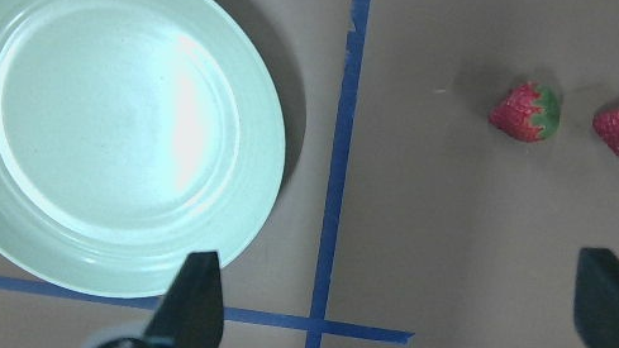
By how much, and which way, is the plate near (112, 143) off to the side of the gripper?

16 centimeters to the left

Is the plate beyond where the jaws end up after a 10 centimeters advance along their pointing direction?

Yes

